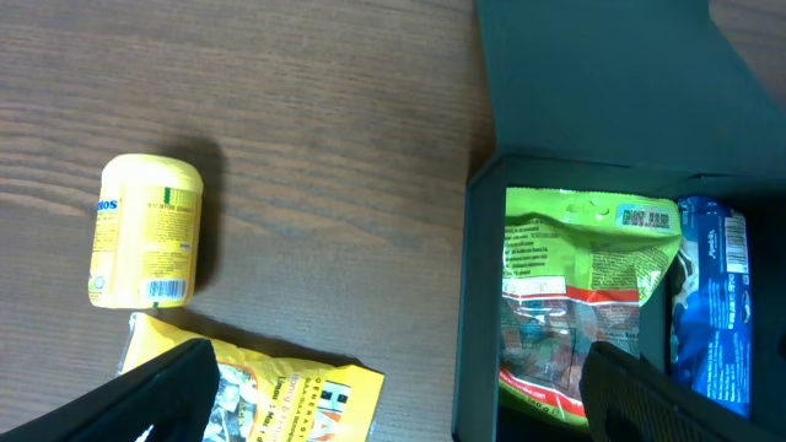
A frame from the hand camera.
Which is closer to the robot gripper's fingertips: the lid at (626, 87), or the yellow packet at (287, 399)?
the yellow packet
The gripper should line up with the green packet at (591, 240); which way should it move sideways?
right
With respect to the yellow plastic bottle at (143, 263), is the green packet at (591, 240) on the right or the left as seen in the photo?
right
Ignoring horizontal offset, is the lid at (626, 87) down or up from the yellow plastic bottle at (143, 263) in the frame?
up
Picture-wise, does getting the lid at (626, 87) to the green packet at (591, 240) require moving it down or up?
down
